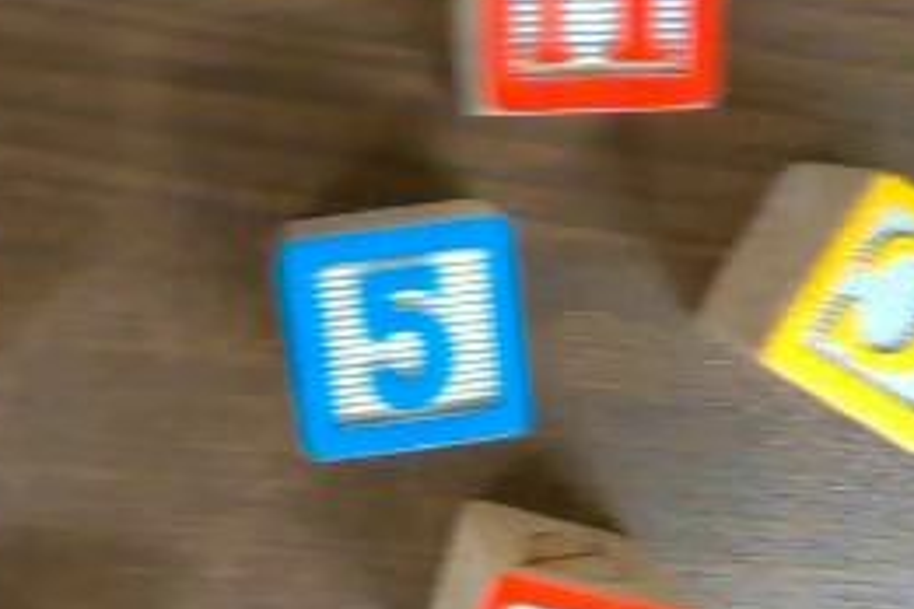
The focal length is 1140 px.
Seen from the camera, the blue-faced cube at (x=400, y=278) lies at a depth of 149 millimetres.
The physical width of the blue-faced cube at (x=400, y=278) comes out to 31 millimetres.
